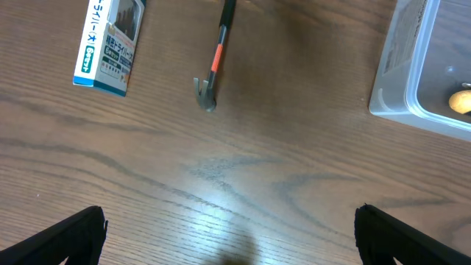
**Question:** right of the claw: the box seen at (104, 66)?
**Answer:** no

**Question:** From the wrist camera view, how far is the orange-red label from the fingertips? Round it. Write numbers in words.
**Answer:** eight inches

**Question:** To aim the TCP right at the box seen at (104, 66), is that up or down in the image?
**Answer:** up

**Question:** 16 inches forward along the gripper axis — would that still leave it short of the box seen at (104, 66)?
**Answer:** no

